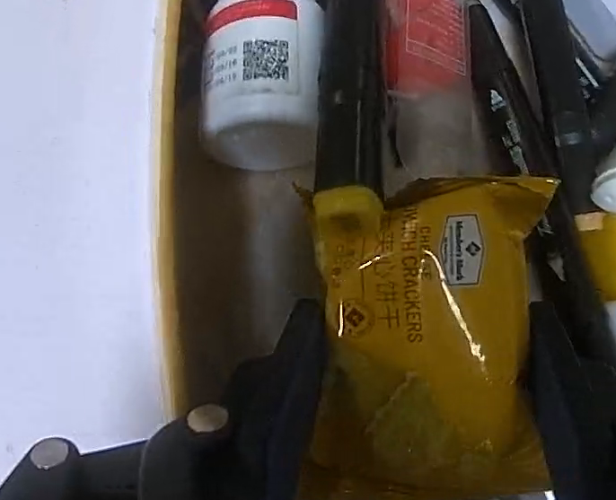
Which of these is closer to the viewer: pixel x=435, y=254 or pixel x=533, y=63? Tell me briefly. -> Pixel x=435, y=254 is closest.
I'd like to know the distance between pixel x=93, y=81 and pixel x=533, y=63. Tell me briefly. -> Approximately 133 mm.
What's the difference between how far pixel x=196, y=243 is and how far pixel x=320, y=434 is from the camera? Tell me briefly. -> Estimated 31 mm.
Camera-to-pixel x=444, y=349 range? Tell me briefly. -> Roughly 103 mm from the viewpoint.
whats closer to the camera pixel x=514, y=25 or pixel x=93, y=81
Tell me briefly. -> Going with pixel x=93, y=81.
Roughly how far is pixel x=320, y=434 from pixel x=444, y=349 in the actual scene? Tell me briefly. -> I'd say 32 mm.
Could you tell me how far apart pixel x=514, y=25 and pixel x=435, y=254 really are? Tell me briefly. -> roughly 121 mm
